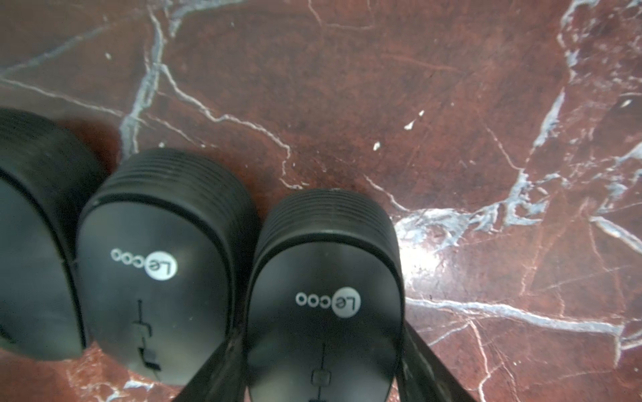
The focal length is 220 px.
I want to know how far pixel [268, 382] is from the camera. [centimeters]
7.8 cm
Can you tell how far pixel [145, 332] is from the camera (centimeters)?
7.8 cm
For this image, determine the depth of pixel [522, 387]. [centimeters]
11.8 cm
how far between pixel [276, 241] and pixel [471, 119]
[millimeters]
91 mm
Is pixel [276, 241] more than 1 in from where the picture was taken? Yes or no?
yes
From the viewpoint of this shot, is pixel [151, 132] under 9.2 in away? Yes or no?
yes
